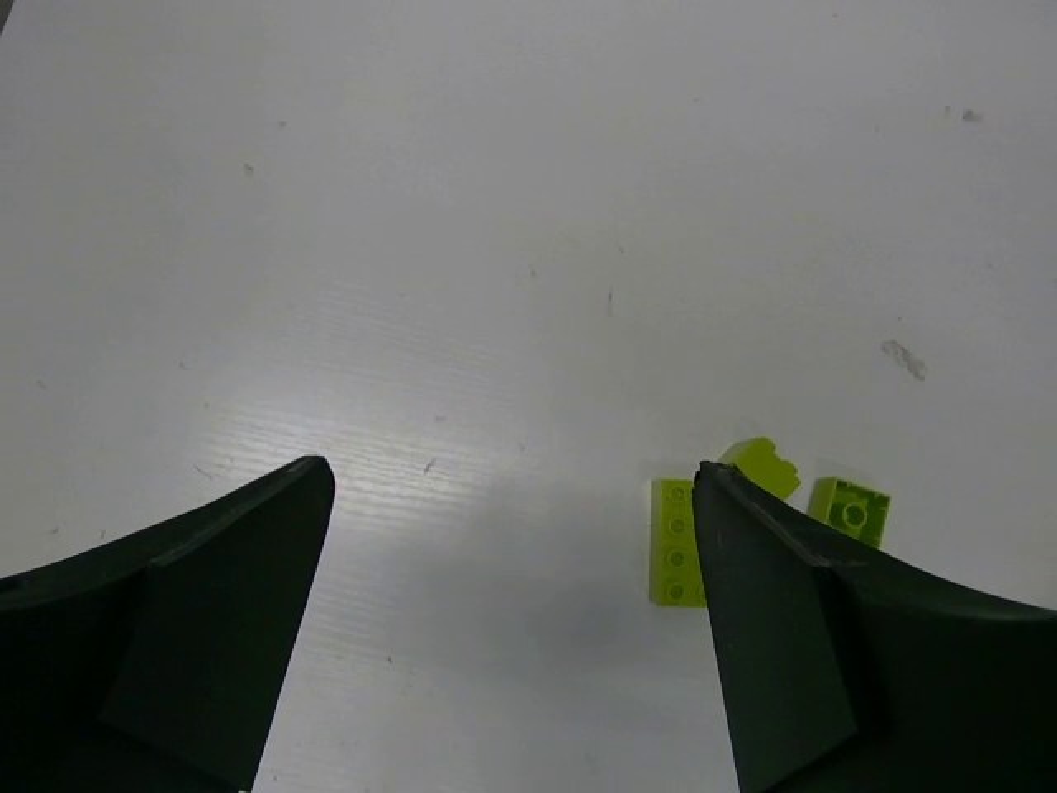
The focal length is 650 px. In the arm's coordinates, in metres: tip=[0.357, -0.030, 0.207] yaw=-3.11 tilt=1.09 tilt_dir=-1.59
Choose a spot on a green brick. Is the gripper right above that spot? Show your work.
Green brick: pixel (846, 504)
Going straight down, the gripper lands at: (482, 511)
Offset right in the picture: about 0.188 m
Offset up in the picture: about 0.005 m
Picture right, in the arm's axes = (cos(yaw), sin(yaw)) = (cos(-3.11), sin(-3.11)) = (-1.000, -0.032)
Picture up, in the arm's axes = (-sin(yaw), cos(yaw)) = (0.032, -1.000)
Move = offset right * picture right + offset up * picture up = 0.188 * (-1.000, -0.032) + 0.005 * (0.032, -1.000) = (-0.188, -0.011) m
New position = tip + move = (0.357, -0.030) + (-0.188, -0.011) = (0.169, -0.041) m
Length of the move = sqrt((-0.188)^2 + (-0.011)^2) = 0.188 m
Lined up (within 0.02 m)? 0.188 >= 0.02, so no
